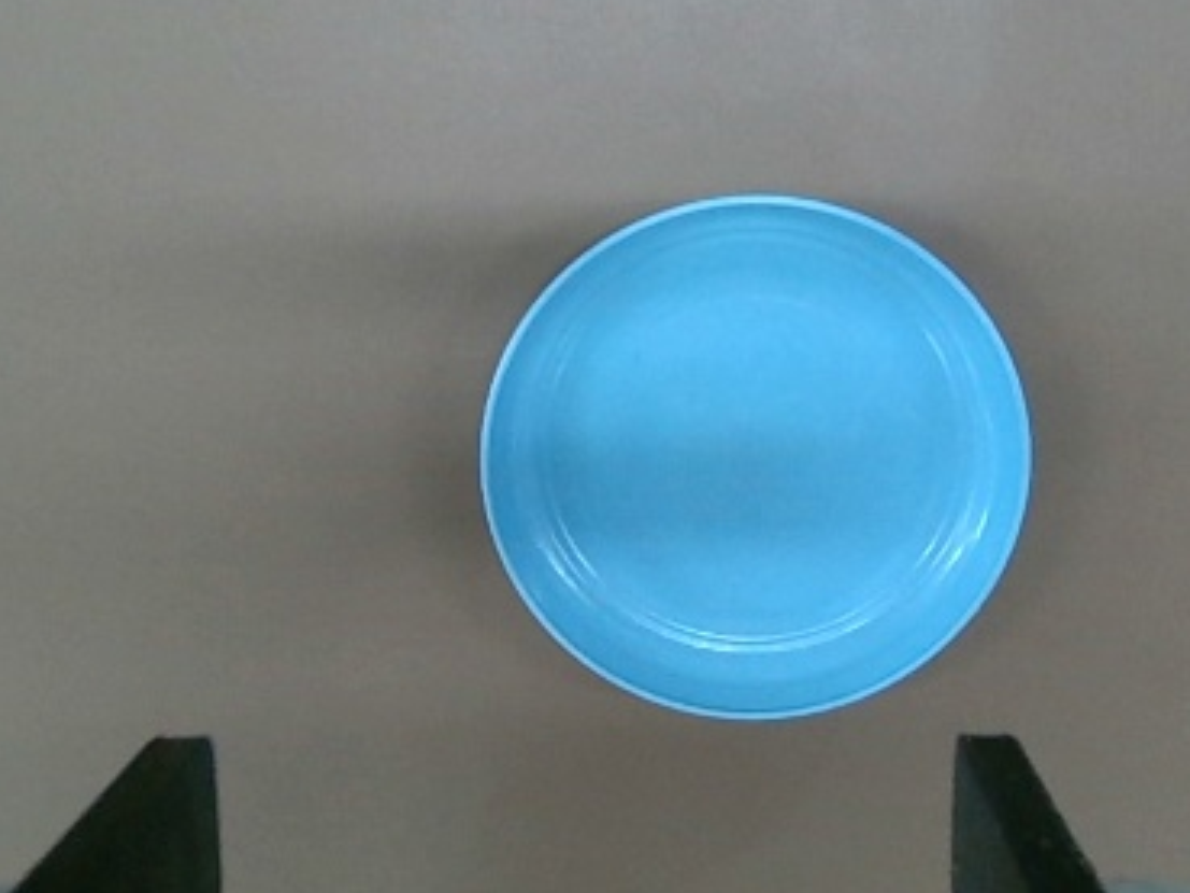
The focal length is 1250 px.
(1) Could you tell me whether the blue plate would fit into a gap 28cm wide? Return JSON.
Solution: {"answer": true}
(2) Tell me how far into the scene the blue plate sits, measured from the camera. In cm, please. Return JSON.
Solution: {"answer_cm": 46.9}
